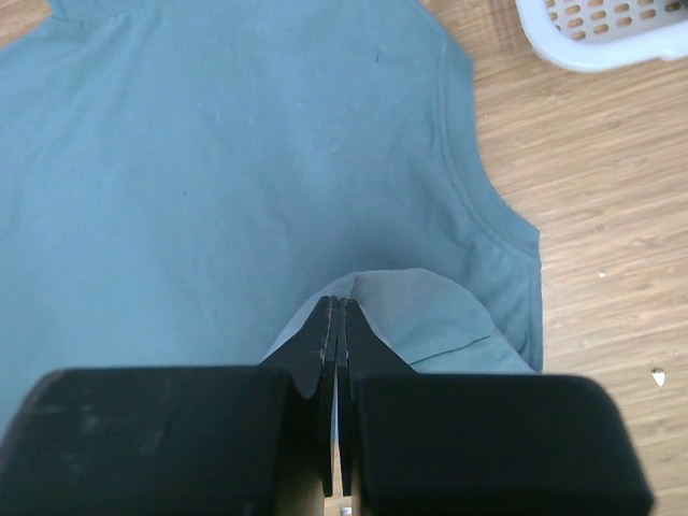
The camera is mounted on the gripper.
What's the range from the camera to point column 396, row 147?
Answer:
Point column 396, row 147 sits about 333 millimeters away.
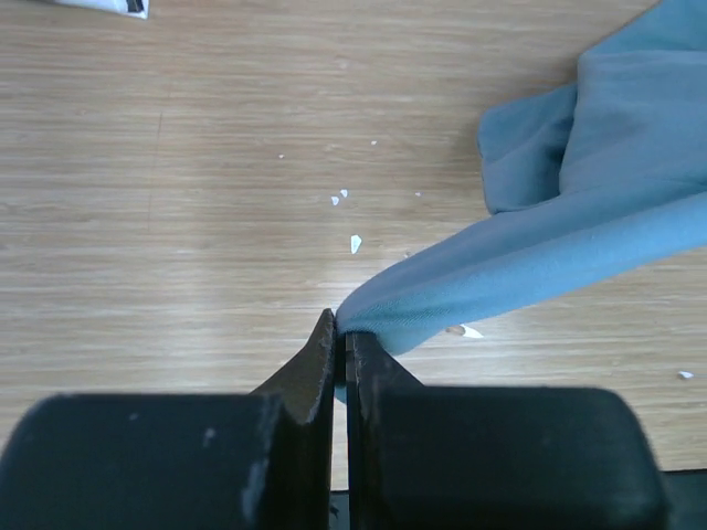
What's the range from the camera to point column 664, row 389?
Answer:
Point column 664, row 389 sits about 416 millimeters away.
